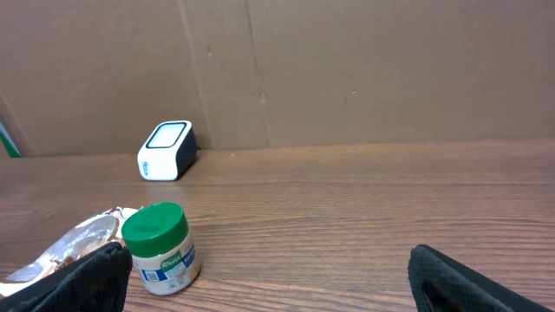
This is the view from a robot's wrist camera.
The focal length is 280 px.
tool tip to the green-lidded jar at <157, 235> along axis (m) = 0.151
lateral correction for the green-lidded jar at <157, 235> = left
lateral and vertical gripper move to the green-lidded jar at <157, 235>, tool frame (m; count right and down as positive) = -0.120, 0.120
